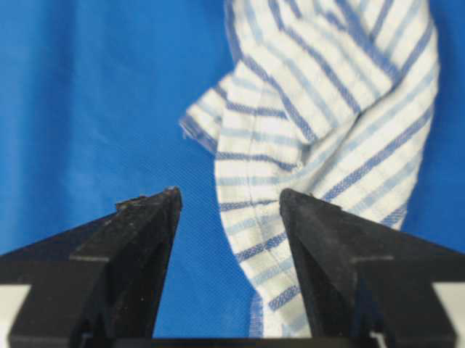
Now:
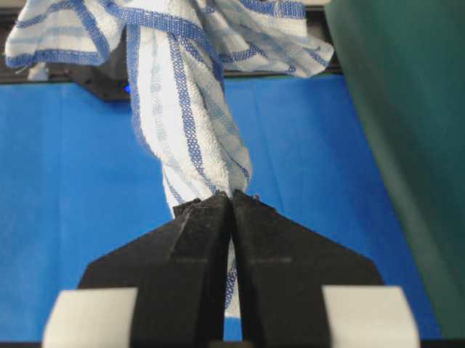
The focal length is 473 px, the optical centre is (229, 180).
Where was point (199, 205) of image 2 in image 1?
on the gripper
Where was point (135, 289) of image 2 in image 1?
on the gripper
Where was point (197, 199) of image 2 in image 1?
moved
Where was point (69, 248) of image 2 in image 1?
out of view
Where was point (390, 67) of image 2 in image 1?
out of view
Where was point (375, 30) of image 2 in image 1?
out of view
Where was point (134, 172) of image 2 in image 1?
out of view
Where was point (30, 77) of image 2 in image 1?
out of view
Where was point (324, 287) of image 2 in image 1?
on the gripper
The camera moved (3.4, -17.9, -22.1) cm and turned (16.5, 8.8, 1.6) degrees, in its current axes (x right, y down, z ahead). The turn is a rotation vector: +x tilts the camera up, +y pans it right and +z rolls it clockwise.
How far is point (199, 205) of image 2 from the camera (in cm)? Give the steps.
Match in image 1: it moves with the camera, so can't triangulate
Depth ≈ 13.2 cm
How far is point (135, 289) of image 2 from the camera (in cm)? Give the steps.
Match in image 1: it moves with the camera, so can't triangulate
Depth ≈ 7.9 cm
